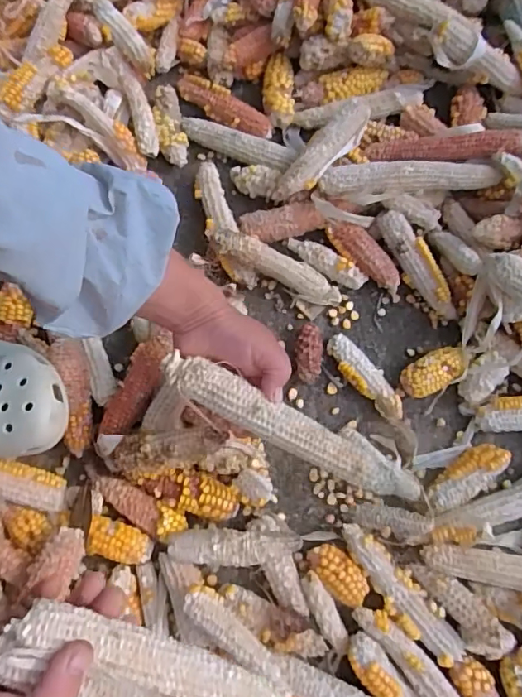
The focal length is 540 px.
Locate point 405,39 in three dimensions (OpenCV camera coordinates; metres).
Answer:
(0.175, -0.373, 0.634)

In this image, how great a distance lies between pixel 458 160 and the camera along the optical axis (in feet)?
1.986

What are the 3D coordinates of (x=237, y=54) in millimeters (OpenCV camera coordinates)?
(-27, -337, 596)

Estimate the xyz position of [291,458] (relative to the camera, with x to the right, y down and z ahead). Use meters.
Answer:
(0.032, 0.115, 0.584)

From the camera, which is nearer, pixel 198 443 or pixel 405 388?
pixel 198 443

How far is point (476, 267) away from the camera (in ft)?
1.904

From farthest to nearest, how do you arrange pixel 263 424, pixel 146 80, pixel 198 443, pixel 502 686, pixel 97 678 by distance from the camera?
1. pixel 146 80
2. pixel 502 686
3. pixel 198 443
4. pixel 263 424
5. pixel 97 678

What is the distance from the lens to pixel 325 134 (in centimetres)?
58.4

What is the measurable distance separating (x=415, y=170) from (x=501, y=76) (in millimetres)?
192

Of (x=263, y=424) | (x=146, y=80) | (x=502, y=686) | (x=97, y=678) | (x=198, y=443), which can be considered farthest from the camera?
(x=146, y=80)

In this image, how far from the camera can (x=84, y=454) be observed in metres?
0.544

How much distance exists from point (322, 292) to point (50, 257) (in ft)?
1.184

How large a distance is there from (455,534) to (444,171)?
0.381 m

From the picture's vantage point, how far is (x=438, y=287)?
59.2cm

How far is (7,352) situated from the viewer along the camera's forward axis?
1.615ft

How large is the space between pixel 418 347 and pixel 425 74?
1.149 feet

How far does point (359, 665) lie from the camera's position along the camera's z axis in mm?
521

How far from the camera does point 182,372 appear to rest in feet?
1.398

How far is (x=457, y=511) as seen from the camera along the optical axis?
556 millimetres

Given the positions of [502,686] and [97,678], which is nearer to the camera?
[97,678]

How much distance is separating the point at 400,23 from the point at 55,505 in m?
0.655

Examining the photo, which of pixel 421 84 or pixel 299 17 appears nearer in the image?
pixel 299 17

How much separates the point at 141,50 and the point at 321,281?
1.087 feet
